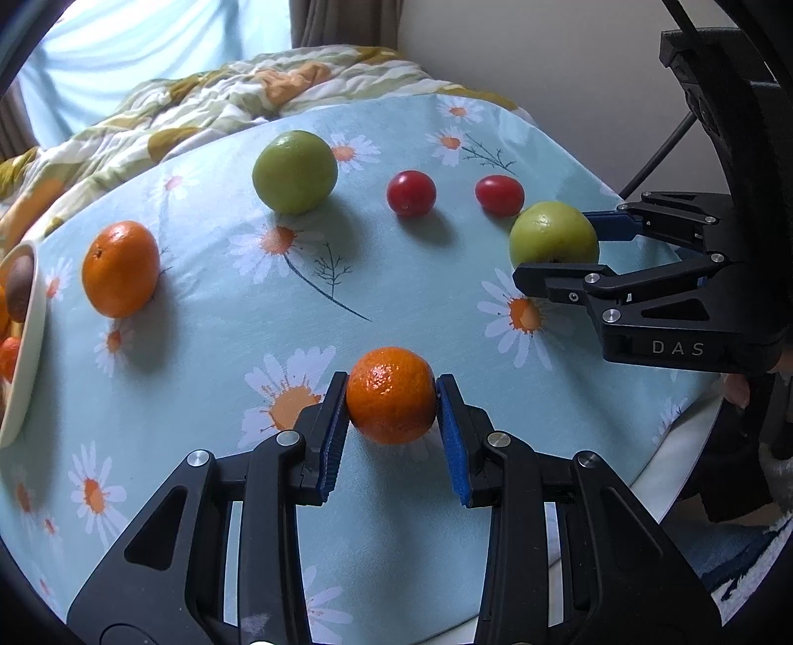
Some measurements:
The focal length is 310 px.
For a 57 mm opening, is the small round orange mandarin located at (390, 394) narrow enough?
Yes.
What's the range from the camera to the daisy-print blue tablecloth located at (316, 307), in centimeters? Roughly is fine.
16 cm.
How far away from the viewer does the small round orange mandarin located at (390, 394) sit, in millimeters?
98 mm.
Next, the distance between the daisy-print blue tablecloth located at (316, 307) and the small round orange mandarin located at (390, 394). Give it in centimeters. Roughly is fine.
8 cm.
